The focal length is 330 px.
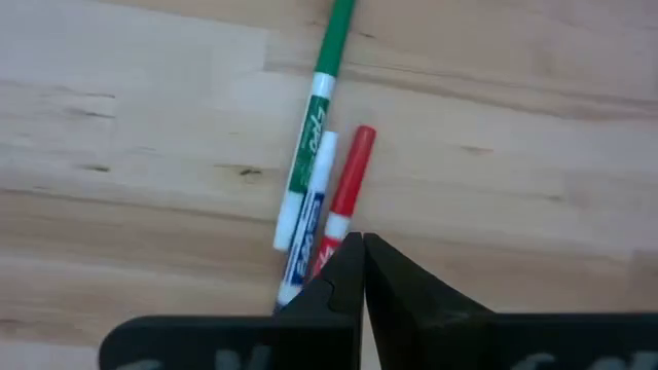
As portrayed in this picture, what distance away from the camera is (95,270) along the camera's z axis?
17.2 centimetres

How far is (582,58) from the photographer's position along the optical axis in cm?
18.2

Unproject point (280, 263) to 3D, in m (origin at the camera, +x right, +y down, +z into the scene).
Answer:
(-0.027, 0.041, 0.178)

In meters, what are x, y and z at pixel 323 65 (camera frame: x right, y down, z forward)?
(-0.004, -0.060, 0.165)

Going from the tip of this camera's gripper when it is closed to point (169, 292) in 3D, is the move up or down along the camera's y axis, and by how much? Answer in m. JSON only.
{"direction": "down", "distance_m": 0.037}

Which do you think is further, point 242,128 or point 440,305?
point 242,128

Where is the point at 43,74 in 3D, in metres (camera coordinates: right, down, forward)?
(-0.142, -0.056, 0.164)

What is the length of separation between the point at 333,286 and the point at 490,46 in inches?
6.63

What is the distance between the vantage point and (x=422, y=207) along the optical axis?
7.13 inches

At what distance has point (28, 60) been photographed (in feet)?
0.535

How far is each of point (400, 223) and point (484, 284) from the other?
0.060 m

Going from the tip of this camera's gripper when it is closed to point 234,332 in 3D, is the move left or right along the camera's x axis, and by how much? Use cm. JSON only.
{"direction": "left", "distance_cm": 2.1}

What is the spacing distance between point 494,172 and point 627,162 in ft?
0.259

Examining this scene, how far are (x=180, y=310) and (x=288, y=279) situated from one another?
0.062 metres

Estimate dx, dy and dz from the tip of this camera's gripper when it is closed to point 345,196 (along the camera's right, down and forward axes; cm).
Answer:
(-0.3, -1.4, 6.0)

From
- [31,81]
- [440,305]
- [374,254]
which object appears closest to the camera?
[440,305]

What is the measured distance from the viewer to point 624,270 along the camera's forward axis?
0.628 ft

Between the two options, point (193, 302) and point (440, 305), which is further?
point (193, 302)

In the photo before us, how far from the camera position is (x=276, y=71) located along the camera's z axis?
0.562 ft

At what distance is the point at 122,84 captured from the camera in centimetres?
16.7

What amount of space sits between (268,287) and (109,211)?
9.1 cm

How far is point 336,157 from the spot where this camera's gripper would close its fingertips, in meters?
0.076

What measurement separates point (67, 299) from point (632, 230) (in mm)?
313

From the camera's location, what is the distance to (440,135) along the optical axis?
0.179m

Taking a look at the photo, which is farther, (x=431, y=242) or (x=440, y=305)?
(x=431, y=242)

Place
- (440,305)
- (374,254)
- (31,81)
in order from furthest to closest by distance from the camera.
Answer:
1. (31,81)
2. (374,254)
3. (440,305)

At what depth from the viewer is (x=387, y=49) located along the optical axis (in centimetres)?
17.5
